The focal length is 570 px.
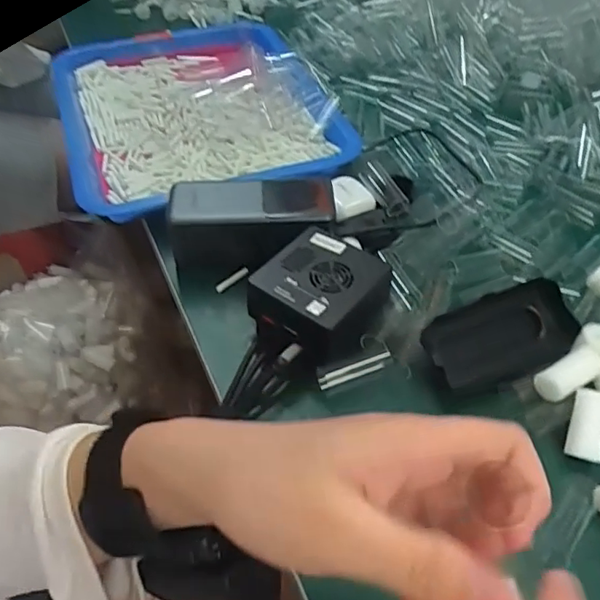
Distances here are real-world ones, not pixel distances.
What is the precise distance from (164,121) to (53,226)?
432mm

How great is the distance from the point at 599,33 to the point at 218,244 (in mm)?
533

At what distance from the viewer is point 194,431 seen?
8.53 inches

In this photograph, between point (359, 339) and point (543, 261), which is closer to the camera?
point (359, 339)

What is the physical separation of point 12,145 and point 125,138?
0.379m

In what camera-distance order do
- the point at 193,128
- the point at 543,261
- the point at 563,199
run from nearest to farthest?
the point at 543,261, the point at 563,199, the point at 193,128

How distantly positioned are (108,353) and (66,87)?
38.0 centimetres

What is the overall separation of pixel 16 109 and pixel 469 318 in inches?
29.57

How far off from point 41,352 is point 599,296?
710mm

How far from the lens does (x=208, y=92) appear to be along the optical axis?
609 millimetres

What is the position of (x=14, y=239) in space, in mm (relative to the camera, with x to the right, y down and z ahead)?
(-472, -100, 935)

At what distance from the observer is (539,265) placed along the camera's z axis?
0.442 metres

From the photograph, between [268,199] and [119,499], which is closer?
[119,499]

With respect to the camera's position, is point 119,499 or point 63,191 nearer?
point 119,499

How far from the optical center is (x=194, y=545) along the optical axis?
0.236 m

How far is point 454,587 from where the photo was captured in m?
0.160

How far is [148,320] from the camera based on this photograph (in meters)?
0.956

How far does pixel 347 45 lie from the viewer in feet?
2.228

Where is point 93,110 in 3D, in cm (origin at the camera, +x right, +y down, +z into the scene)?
(-21.6, -19.9, 59.4)

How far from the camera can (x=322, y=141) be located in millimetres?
557

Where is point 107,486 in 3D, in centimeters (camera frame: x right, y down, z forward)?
(-7.9, 7.7, 23.3)

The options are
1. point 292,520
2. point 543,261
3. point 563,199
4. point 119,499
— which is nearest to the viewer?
point 292,520

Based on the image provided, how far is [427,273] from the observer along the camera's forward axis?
447 mm
